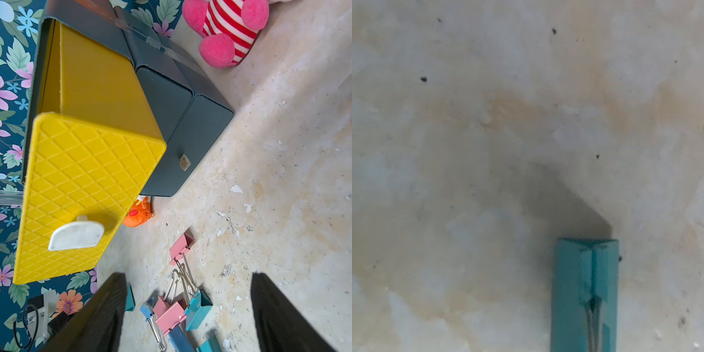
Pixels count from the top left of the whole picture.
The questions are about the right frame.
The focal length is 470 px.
Question: What's the as-the-crow-flies distance from pixel (530, 227) to the teal clip at (583, 304)? [cm]
Answer: 2.8 centimetres.

Question: I'd like the distance from the camera to pixel (670, 327). [cm]
Answer: 15.5 centimetres.

Question: how far is it pixel (639, 283) to pixel (457, 53)
[cm]
Answer: 9.2 centimetres.

